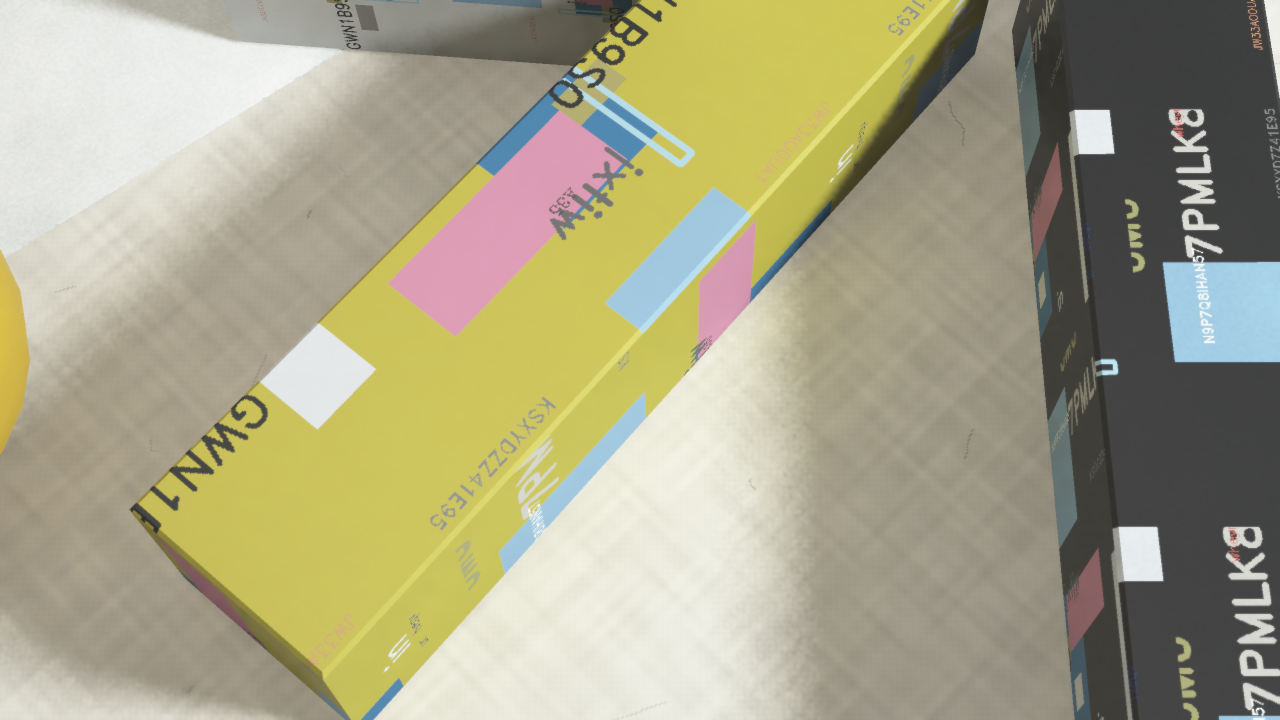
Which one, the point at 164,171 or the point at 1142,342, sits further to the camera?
the point at 164,171

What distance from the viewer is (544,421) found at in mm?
310

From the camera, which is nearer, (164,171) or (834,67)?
(834,67)

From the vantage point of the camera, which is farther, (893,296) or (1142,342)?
(893,296)

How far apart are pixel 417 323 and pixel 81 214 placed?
9.6cm

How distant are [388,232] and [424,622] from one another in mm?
89

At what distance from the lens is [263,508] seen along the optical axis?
304 mm

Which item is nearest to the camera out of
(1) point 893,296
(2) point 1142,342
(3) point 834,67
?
(2) point 1142,342

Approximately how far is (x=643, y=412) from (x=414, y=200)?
0.07 metres

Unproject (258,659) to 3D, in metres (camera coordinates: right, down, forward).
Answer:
(-0.069, 0.054, 0.334)

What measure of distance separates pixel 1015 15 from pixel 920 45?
0.168 feet

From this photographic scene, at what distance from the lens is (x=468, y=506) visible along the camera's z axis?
30.4cm

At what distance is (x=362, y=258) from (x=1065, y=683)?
158mm

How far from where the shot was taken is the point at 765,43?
340 millimetres

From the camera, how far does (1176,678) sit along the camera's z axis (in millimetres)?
286

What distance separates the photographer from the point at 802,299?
0.36 m

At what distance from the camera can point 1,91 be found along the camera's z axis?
38.5cm

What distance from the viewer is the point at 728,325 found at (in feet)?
1.18

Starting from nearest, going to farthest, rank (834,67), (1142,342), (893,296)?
(1142,342)
(834,67)
(893,296)

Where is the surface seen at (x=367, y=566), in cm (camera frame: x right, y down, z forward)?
(-4.4, 3.4, 30.0)

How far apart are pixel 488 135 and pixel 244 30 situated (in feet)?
0.18

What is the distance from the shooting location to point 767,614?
33.6 cm

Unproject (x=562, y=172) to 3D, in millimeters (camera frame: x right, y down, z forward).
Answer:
(-14, -34, 330)
